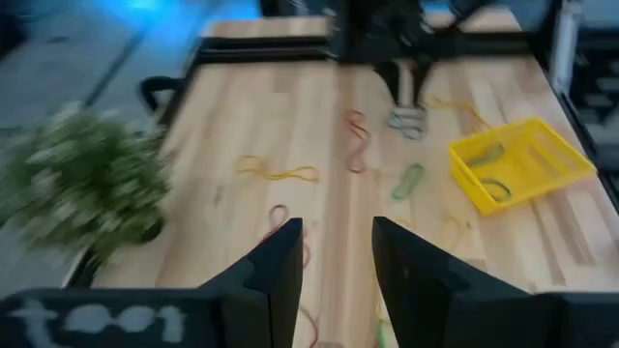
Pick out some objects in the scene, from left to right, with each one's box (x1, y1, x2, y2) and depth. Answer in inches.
1. white flower plant: [0, 104, 168, 263], 12.4 in
2. yellow rubber band: [234, 156, 319, 183], 20.9 in
3. red rubber band: [344, 109, 370, 173], 20.5 in
4. green rubber band: [392, 163, 425, 201], 19.5 in
5. yellow rubber band: [441, 214, 464, 253], 17.5 in
6. yellow plastic basket: [450, 118, 596, 215], 19.1 in
7. green rubber band: [465, 143, 505, 167], 19.0 in

